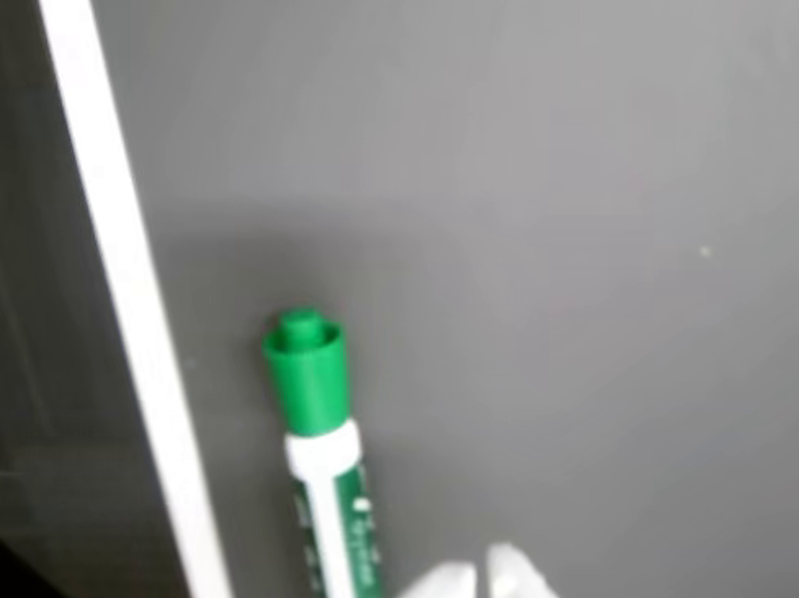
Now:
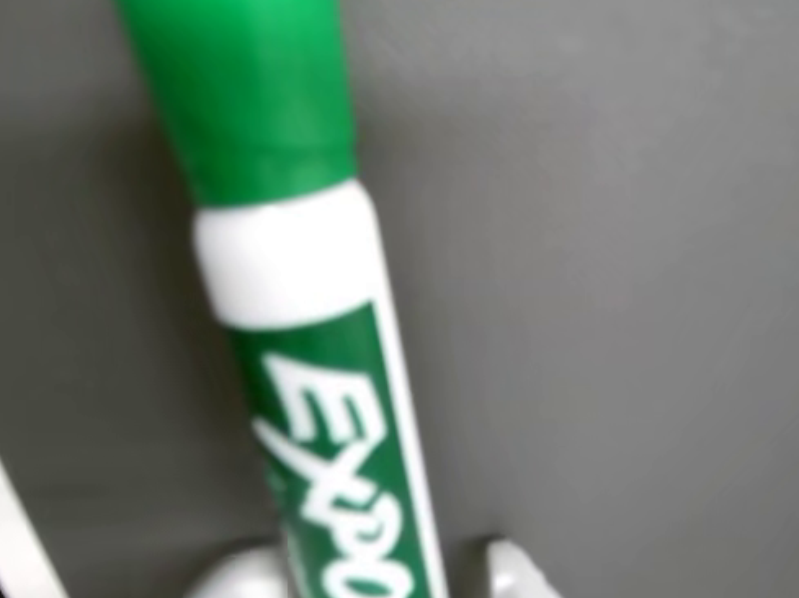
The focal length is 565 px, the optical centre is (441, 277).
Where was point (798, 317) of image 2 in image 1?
[609, 477]
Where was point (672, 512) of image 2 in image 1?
[556, 562]
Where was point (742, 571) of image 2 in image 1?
[592, 595]
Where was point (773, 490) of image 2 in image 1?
[604, 555]
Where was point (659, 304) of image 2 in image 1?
[548, 466]
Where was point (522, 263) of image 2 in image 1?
[488, 444]
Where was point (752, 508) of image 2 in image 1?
[594, 563]
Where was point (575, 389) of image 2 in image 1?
[511, 500]
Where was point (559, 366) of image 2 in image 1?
[503, 490]
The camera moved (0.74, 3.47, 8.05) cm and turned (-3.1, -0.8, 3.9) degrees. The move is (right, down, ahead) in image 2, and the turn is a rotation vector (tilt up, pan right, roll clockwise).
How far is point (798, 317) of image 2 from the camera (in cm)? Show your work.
Match in image 1: (609, 477)
Lens distortion: small
With the camera's turn undone = (609, 477) rotated by (3.1, 0.8, -3.9) degrees = (627, 432)
Parallax in x = 627 - 798 = -171 px
Pixels from centre = 627 - 441 = 186 px
Depth = (focal length · move right - pixels from centre · move ahead) / parallax = (565 · 0.74 - 186 · 8.05) / (-171) = (418.1 - 1497.3) / (-171) = -1079.2 / (-171) = 6.3 cm
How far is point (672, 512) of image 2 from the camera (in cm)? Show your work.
Match in image 1: (556, 562)
Lens distortion: small
With the camera's turn undone = (556, 562) rotated by (3.1, 0.8, -3.9) degrees = (579, 517)
Parallax in x = 579 - 672 = -93 px
Pixels from centre = 579 - 441 = 138 px
Depth = (focal length · move right - pixels from centre · move ahead) / parallax = (565 · 0.74 - 138 · 8.05) / (-93) = (418.1 - 1110.9) / (-93) = -692.8 / (-93) = 7.4 cm
